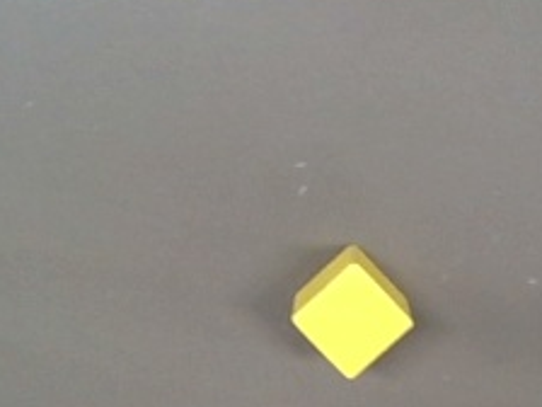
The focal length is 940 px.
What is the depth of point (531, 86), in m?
0.55
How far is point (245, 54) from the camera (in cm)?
54.6
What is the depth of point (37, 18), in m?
0.55
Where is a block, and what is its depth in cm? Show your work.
Position in the image: (352, 311)
Edge pixels: (318, 276), (385, 349)
Size in the image = √((385 - 318)² + (349 - 276)²) = 99 px
Physical size ≈ 5.5 cm
Depth = focal length · physical size / size in the image = 940 · 5.5 / 99 = 52.2 cm
